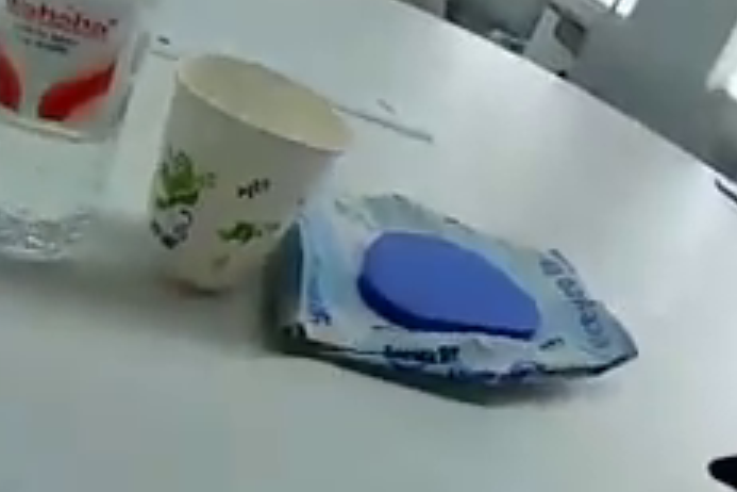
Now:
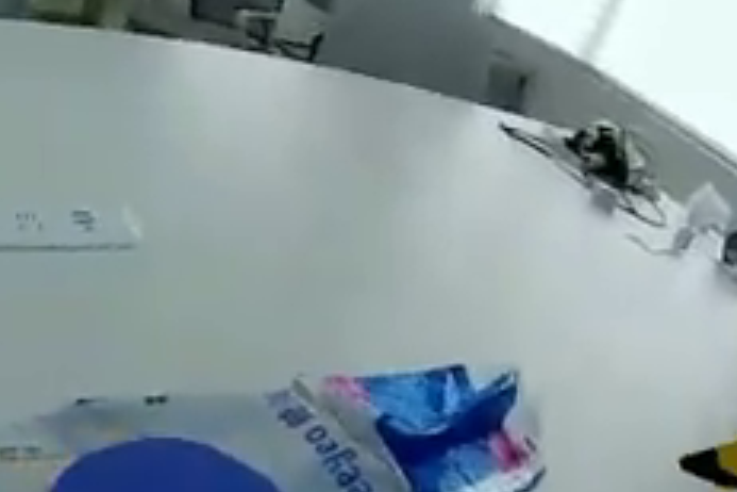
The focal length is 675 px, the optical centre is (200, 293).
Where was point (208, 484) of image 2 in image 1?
[486, 282]
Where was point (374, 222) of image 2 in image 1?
[608, 197]
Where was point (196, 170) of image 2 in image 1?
[470, 111]
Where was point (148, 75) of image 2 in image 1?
[428, 38]
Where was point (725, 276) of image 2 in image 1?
out of view
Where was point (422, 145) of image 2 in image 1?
[650, 166]
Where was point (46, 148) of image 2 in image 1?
[351, 56]
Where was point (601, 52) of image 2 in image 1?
out of view
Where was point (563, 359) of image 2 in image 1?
out of view
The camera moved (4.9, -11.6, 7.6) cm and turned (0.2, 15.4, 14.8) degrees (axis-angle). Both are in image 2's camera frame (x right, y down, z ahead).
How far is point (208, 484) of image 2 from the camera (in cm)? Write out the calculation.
Match in image 1: (486, 282)
Lens distortion: too large to triangulate
Estimated depth ≈ 29.1 cm
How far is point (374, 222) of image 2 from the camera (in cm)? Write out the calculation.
Match in image 1: (608, 197)
Lens distortion: too large to triangulate
Estimated depth ≈ 63.3 cm
